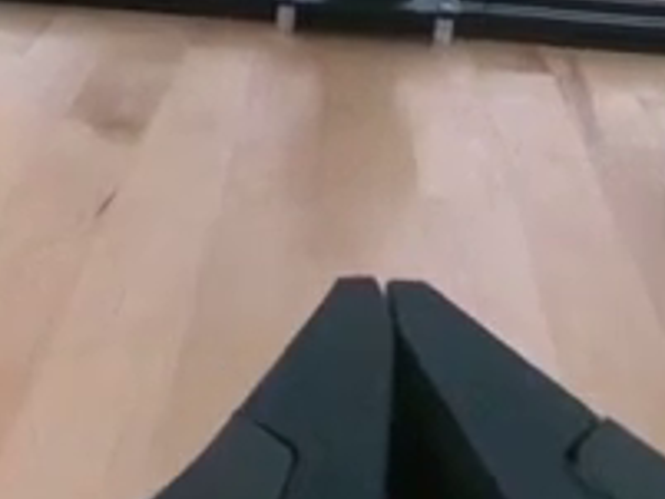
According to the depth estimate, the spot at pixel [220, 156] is 0.57 meters from the camera.
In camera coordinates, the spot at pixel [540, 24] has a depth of 0.76 meters.
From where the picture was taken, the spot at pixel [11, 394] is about 0.39 meters away.
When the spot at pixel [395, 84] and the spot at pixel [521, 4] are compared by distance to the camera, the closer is the spot at pixel [395, 84].
